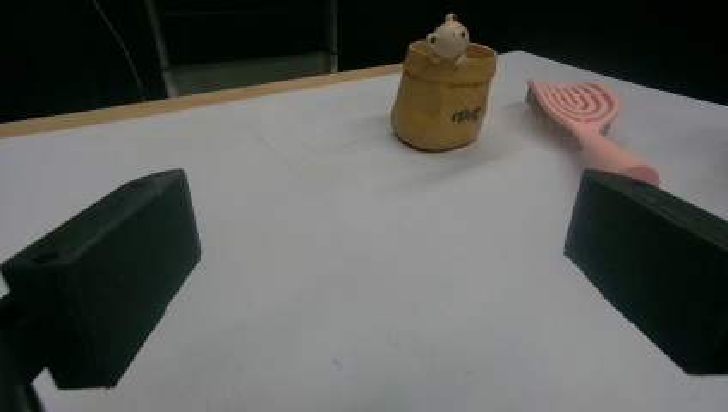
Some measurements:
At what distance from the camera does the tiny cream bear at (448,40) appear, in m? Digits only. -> 0.267
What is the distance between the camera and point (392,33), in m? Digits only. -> 2.289
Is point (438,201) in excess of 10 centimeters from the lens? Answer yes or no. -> yes
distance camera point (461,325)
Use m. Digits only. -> 0.180
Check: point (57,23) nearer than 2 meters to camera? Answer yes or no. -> yes
